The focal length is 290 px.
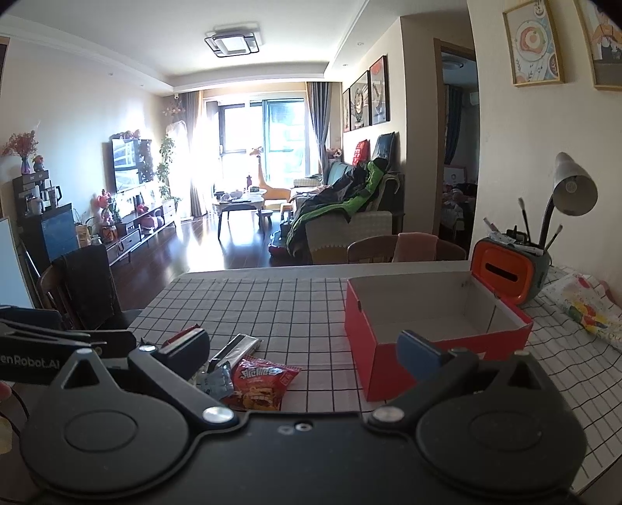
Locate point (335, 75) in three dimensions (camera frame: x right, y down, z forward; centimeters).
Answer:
(44.2, -279.5, 360.8)

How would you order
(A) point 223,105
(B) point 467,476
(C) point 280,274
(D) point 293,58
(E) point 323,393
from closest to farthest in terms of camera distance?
(B) point 467,476
(E) point 323,393
(C) point 280,274
(D) point 293,58
(A) point 223,105

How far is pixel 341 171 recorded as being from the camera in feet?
13.000

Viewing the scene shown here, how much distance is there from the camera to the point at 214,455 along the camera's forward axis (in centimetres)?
4.4

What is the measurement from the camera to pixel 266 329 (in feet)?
1.791

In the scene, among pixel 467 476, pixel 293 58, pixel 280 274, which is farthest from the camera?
pixel 293 58

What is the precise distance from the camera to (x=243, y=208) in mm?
3420

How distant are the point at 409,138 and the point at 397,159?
23.7cm

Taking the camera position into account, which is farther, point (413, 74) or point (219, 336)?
point (413, 74)

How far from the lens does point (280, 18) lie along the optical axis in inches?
84.10

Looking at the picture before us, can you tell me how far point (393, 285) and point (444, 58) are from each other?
3.946 meters

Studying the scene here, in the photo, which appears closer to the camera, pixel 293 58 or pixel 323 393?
pixel 323 393

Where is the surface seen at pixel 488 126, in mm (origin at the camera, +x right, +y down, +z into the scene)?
(848, -644, 1035)

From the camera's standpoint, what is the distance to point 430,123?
76.68 inches

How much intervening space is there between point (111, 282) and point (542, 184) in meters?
1.821

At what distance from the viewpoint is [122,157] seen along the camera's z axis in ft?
9.448

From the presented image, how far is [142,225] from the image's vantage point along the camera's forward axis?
10.522ft

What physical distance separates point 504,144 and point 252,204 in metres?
2.919

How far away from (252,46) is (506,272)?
3.579m

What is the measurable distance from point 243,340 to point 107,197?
3062 mm

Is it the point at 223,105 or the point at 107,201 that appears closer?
the point at 107,201

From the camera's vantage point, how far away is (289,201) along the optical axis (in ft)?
14.097

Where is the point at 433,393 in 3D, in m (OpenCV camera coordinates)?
(0.032, 0.033, 0.063)
